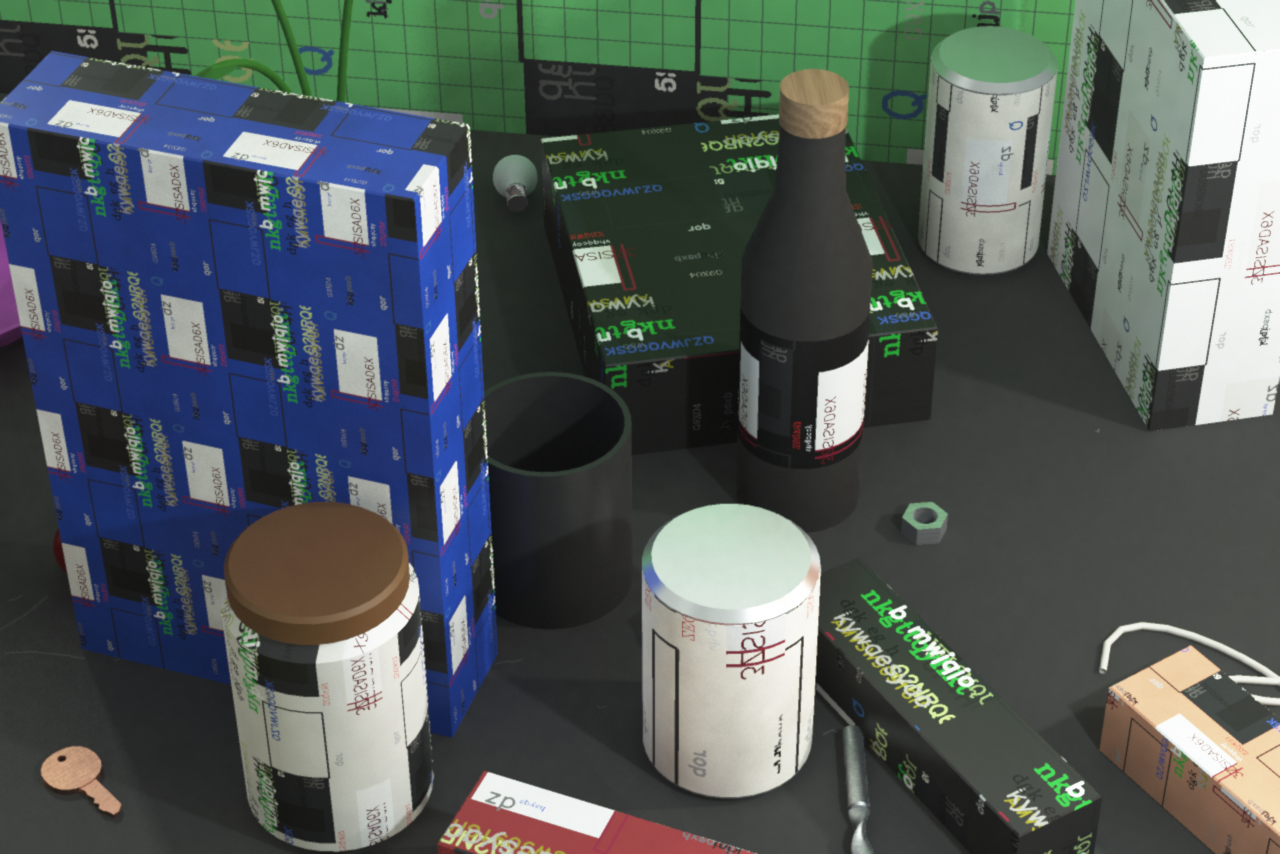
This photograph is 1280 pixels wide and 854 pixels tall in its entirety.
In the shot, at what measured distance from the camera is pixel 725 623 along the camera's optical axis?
1.062 metres

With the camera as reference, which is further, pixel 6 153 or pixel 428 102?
pixel 428 102

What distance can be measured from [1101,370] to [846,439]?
193mm

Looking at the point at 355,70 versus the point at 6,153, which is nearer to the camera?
the point at 6,153

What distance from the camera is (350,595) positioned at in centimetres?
103.5

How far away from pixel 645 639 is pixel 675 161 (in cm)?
38.9

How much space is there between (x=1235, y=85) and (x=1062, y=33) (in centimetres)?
27.2

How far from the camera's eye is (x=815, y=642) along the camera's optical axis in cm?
110.6

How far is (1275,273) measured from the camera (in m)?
1.278

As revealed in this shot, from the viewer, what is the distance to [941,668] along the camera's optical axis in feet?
3.738

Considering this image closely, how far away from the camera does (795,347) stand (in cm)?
119.8

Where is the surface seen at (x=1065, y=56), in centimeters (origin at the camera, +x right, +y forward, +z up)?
(23.8, 147.4, 20.7)

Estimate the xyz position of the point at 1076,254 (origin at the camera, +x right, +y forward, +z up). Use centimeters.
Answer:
(23.2, 139.9, 9.2)

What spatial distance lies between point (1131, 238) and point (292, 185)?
492mm

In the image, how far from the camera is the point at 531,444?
1.238 meters

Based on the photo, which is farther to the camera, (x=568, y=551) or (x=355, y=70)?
(x=355, y=70)

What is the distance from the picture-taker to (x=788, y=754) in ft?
3.685

